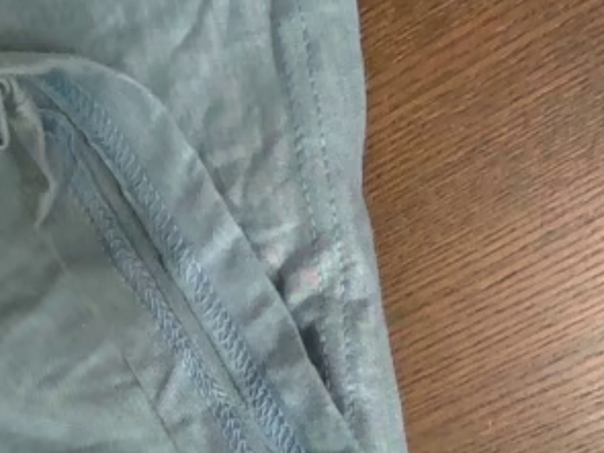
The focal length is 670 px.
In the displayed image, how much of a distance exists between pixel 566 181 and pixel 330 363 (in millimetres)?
73

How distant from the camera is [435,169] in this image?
6.83 inches

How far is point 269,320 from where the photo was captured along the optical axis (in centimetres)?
17.3

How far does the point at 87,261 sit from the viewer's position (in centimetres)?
17.4

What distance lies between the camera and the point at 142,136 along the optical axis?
0.17m

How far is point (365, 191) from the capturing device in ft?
0.57

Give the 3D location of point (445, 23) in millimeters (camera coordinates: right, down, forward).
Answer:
(33, -48, 168)

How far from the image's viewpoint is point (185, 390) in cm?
17.8

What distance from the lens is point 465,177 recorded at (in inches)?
6.85

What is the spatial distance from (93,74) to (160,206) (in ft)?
0.12

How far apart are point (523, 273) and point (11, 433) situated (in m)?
0.15

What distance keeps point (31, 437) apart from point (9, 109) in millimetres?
93

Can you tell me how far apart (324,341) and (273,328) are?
0.01 metres

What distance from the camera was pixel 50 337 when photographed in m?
0.18

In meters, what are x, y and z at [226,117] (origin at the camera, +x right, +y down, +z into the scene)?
(-0.019, -0.027, 0.168)

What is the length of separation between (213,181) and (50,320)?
6.0 centimetres

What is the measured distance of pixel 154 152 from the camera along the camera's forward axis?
17.0 cm

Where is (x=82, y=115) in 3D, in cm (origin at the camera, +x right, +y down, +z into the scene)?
(-5.7, -2.9, 16.8)
